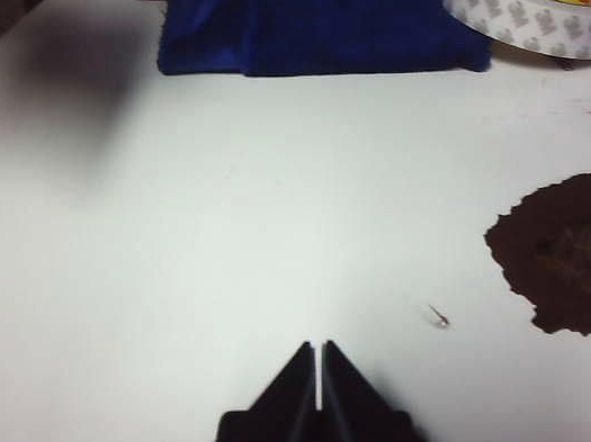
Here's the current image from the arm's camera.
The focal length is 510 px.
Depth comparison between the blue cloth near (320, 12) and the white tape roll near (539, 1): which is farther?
the blue cloth

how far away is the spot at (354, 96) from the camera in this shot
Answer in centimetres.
29.1 cm

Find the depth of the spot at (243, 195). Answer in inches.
9.1 in

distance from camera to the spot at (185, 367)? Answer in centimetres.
16.8 cm

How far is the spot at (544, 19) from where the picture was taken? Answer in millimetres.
285 mm

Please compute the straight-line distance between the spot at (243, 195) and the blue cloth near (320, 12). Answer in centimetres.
16.6 cm

